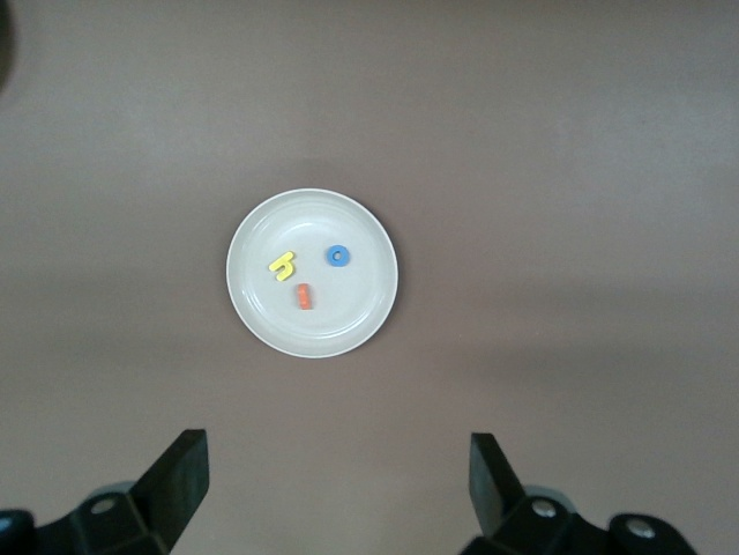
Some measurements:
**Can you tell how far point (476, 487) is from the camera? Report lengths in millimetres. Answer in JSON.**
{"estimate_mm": 140}

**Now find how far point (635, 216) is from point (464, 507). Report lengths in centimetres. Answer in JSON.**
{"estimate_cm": 42.4}

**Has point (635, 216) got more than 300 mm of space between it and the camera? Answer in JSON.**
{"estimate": true}

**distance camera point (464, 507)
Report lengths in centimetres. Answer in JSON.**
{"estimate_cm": 59.1}

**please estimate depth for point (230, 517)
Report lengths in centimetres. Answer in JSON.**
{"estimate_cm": 61.0}

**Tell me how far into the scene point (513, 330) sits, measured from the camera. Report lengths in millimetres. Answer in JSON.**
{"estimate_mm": 544}

